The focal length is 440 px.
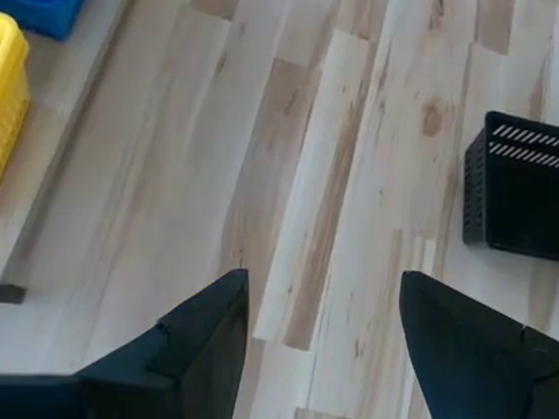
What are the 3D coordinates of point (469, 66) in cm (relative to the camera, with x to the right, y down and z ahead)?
(18.7, -14.1, 42.3)

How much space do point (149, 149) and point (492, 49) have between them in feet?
1.146

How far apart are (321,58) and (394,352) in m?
0.262

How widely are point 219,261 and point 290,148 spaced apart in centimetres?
11.1

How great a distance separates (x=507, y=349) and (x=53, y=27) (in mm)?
310

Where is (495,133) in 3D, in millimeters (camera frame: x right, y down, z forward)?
(183, -65, 364)

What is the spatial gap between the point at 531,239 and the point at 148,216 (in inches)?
13.22

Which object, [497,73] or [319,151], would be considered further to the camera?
[497,73]

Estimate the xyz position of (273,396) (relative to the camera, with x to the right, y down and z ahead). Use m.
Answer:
(-0.005, 0.139, 0.319)

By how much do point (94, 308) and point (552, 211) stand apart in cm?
40.7

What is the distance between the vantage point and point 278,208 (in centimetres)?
35.3

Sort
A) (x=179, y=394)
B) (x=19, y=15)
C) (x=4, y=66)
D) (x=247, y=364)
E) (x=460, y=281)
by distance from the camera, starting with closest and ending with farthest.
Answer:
(x=179, y=394) → (x=4, y=66) → (x=19, y=15) → (x=247, y=364) → (x=460, y=281)

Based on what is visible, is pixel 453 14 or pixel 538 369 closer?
pixel 538 369

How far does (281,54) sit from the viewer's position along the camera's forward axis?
15.17 inches

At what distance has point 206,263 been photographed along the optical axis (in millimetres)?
332

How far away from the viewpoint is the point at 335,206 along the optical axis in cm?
36.2

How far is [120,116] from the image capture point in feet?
1.131

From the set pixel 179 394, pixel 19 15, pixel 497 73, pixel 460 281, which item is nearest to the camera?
pixel 179 394

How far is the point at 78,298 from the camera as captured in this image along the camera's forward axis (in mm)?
313

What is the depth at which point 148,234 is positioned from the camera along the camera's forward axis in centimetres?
32.9

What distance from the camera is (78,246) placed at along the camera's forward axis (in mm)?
318

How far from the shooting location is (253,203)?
0.350 metres

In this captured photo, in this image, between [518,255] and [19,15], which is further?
[518,255]
